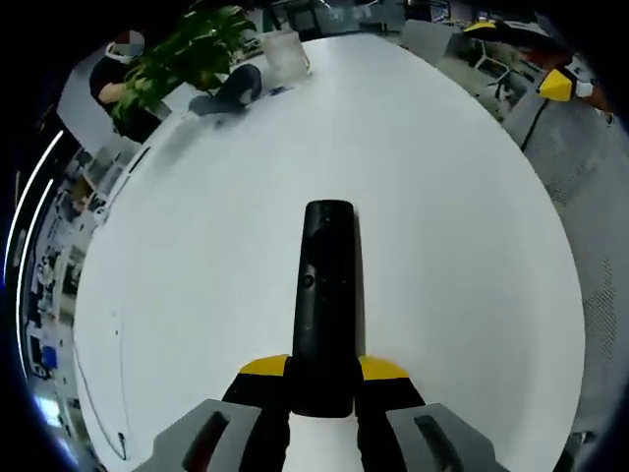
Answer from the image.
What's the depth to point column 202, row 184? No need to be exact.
Point column 202, row 184 has a depth from the camera of 24cm.
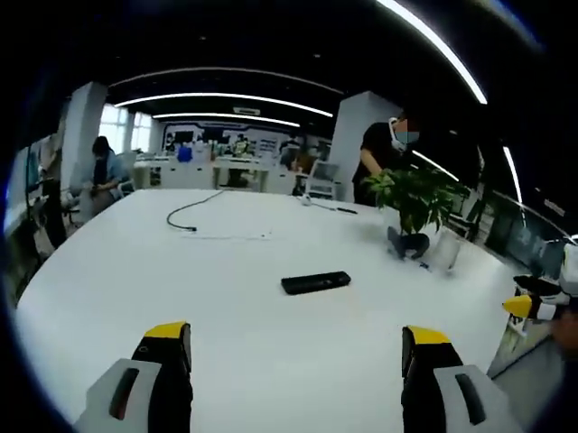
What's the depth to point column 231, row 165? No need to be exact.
Point column 231, row 165 has a depth from the camera of 239cm.
